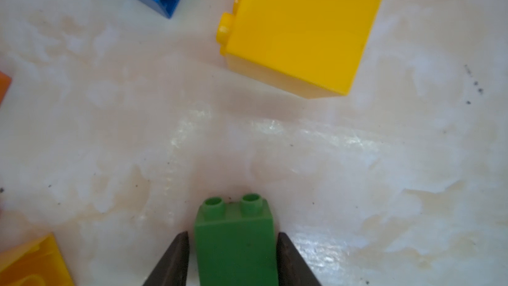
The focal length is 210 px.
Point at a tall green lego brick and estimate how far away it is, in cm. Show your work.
Pixel: (235, 237)
Endpoints: (197, 258), (275, 251)
Apparent span = √((275 − 197)² + (258 − 251)²) = 78 px
True span ≈ 3.0 cm
Depth = focal length × true span / apparent span = 210 × 3.0 / 78 = 8.1 cm
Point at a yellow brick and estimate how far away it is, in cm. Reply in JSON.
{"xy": [293, 35], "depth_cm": 6.1}
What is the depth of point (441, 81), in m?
0.09
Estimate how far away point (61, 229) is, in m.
0.10
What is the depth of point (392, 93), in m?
0.09
